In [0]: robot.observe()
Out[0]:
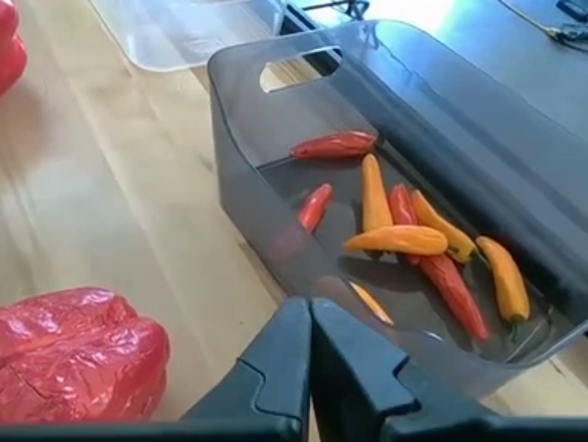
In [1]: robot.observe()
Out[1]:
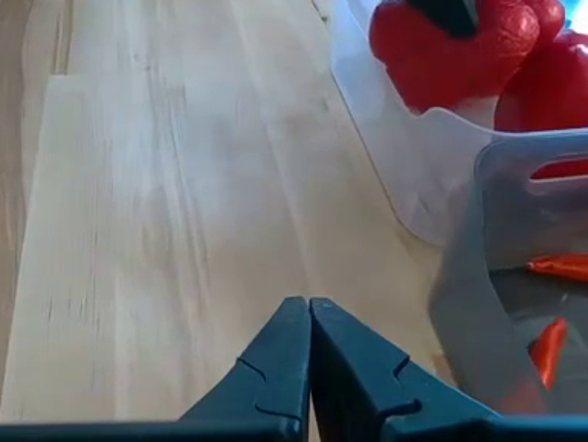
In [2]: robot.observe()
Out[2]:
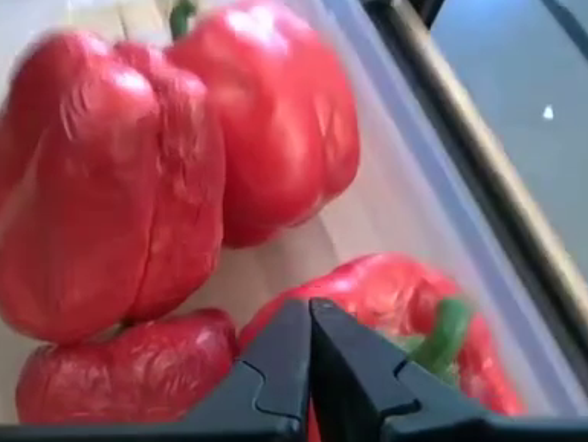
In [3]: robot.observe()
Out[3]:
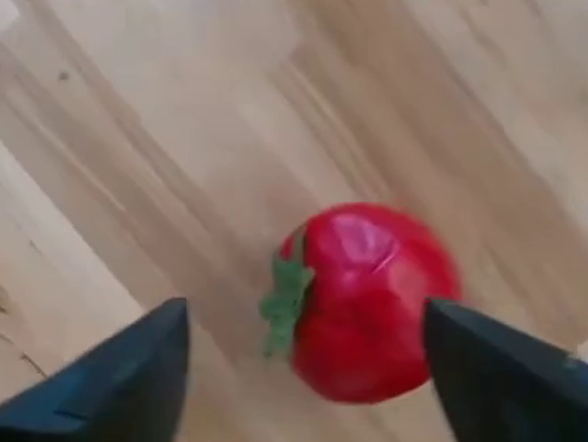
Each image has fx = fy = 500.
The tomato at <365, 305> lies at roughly 5.8 in from the camera.
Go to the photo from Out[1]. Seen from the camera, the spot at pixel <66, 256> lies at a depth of 9.2 in.
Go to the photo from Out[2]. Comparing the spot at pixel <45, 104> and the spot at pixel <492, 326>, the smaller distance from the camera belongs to the spot at pixel <45, 104>.
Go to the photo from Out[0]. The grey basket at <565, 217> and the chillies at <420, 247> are 3.0 in apart.
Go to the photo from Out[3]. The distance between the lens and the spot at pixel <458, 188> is 8.1 in.
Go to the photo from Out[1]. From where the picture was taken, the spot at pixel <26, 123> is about 11.4 in away.
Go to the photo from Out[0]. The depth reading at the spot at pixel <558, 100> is 86.6 in.
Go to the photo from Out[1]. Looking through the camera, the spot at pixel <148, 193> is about 10.4 in away.
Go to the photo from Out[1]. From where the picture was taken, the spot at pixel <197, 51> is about 14.0 in away.
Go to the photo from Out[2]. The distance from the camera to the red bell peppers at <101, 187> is 4.4 in.
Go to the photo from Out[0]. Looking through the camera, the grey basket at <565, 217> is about 10.3 in away.
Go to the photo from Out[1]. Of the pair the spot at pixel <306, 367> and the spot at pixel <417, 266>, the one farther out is the spot at pixel <417, 266>.
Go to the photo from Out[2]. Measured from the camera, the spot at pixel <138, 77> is 4.7 in away.
